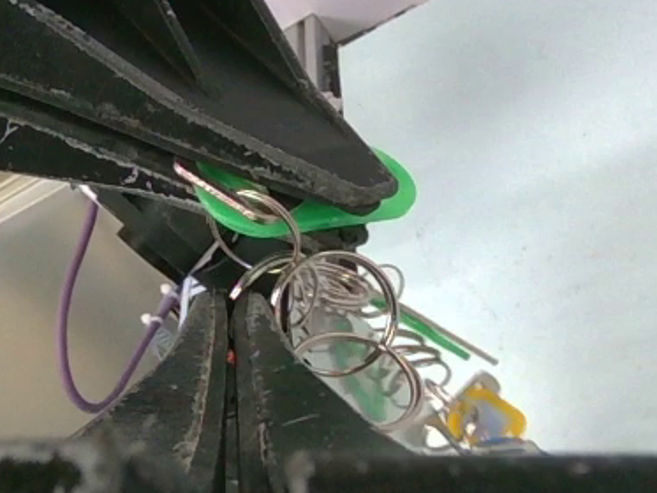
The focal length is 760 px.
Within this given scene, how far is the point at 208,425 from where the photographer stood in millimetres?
82

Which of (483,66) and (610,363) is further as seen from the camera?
(483,66)

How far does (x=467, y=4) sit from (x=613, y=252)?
0.276 m

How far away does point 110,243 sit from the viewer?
698 mm

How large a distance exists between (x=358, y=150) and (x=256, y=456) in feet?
0.264

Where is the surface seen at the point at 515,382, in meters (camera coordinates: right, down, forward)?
(0.094, 0.070, 0.407)

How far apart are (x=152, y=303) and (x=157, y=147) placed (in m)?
0.492

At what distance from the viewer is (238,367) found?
0.337 ft

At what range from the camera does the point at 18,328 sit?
69.5 cm

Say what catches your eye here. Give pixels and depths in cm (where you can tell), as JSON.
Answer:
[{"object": "small rings", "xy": [342, 309]}, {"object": "yellow-headed key", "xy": [474, 414]}, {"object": "green-headed key", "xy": [398, 196], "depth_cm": 14.5}]

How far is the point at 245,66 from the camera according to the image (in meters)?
0.149

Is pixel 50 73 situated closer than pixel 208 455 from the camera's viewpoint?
No

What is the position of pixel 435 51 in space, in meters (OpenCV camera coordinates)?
(0.081, -0.151, 0.597)

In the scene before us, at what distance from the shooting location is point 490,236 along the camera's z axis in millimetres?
468

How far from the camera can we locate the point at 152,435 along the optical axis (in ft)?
0.255

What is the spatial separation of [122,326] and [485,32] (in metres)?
0.366

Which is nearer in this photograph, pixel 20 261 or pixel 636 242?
pixel 636 242

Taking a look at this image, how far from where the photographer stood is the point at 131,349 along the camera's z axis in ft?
1.924
